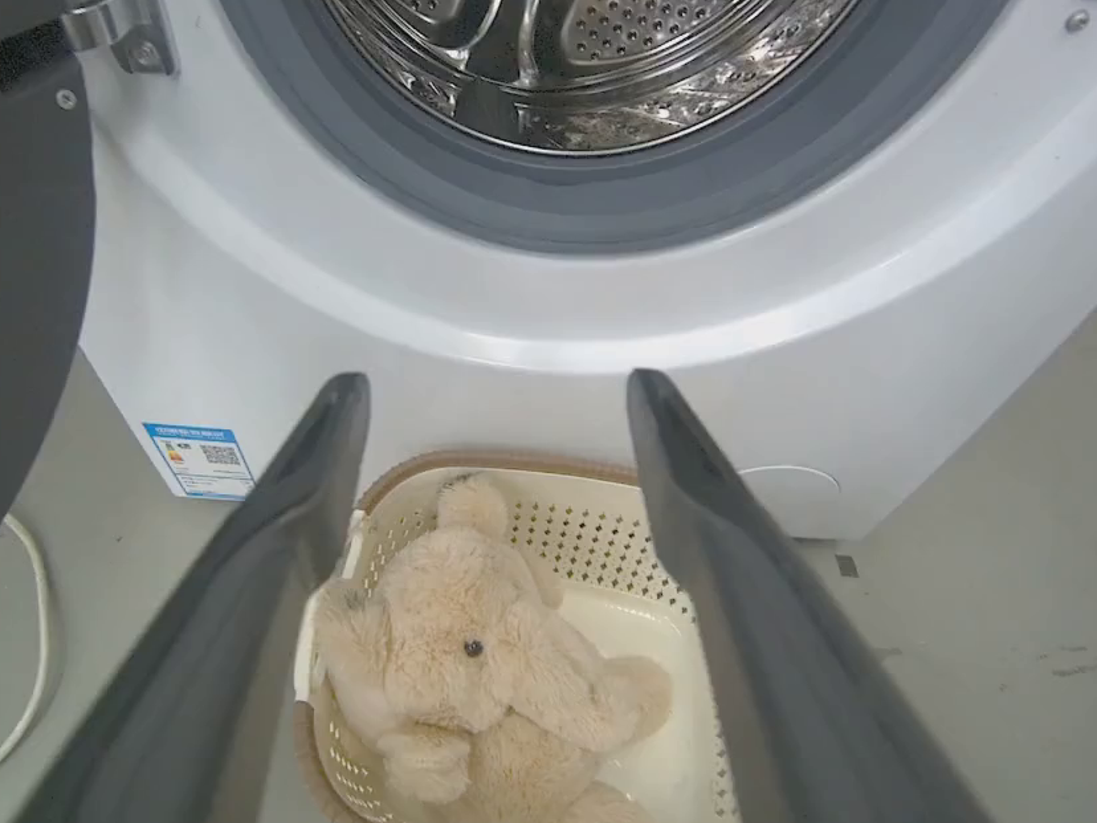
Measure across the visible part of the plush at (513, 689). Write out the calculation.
Physical size ≈ 12.6 cm
Edges: (401, 793), (578, 630)
Size in pixels = √((578 − 401)² + (793 − 630)²) = 241 px
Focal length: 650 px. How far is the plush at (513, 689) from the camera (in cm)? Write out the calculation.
Depth = focal length × physical size ÷ size in pixels = 650 × 12.6 ÷ 241 = 34.0 cm
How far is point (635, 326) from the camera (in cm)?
39.8
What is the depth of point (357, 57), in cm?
34.1
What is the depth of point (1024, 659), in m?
0.524
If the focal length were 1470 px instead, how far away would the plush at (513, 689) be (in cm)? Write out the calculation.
Depth = focal length × physical size ÷ size in pixels = 1470 × 12.6 ÷ 241 = 76.9 cm
